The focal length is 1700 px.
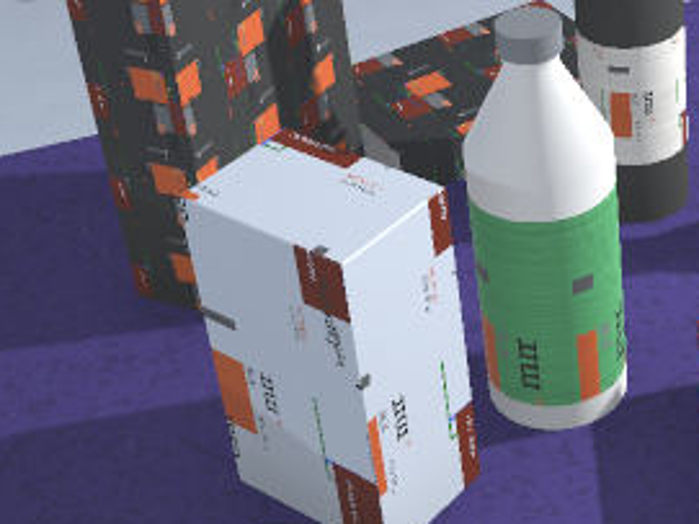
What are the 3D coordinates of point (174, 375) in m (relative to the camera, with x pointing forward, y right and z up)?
(0.911, -0.090, -0.058)

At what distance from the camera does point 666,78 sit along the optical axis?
0.913 meters

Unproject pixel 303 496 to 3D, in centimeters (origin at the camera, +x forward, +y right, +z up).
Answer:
(80.5, -2.0, -10.8)

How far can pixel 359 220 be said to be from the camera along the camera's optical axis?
0.709m

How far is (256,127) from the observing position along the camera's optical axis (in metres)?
0.927

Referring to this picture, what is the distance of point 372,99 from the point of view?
1.054 metres

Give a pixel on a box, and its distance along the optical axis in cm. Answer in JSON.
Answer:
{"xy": [336, 334], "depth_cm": 71.4}

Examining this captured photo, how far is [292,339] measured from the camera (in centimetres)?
73.9

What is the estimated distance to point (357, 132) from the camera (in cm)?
102.0

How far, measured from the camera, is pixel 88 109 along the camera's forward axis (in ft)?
7.981

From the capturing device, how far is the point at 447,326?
2.480 feet
